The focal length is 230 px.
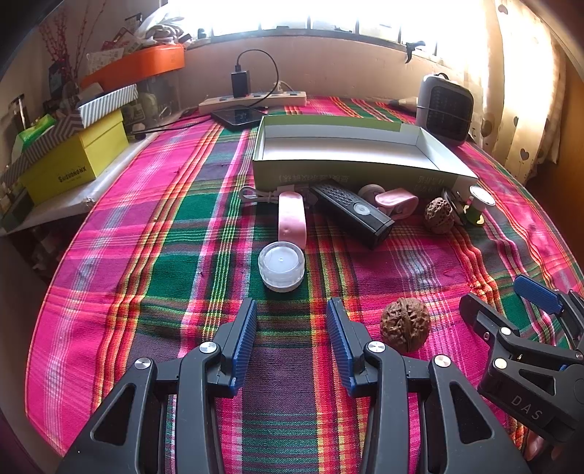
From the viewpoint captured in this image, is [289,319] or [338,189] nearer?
[289,319]

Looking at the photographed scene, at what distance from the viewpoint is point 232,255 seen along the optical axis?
0.504ft

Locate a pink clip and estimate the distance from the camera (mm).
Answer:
(292, 218), 146 mm

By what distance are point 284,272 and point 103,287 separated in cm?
14.8

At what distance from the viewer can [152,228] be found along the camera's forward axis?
0.17 metres

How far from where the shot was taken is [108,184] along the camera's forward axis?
0.789 ft

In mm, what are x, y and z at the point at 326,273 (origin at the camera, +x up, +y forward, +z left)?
(-16, 143, -22)

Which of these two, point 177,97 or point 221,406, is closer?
point 221,406

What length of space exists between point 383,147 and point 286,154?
0.461 feet

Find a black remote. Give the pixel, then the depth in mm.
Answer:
[352, 213], 150 mm

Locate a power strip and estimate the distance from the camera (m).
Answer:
(252, 98), 0.420 m

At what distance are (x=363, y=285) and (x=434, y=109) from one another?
0.38 meters

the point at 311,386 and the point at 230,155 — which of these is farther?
the point at 230,155

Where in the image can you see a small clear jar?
[281, 266]

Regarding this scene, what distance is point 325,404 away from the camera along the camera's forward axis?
9.1 centimetres

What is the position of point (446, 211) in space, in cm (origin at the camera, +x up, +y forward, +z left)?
(3.0, 15.3, -12.8)

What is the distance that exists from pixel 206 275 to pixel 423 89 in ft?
1.46

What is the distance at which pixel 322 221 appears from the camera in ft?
0.58

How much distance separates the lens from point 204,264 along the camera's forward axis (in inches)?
5.86

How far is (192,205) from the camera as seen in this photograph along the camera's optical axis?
193 mm

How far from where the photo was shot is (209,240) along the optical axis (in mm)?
164

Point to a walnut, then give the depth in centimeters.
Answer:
(438, 215), 15.3 centimeters

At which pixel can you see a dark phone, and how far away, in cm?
[239, 116], 35.3 cm
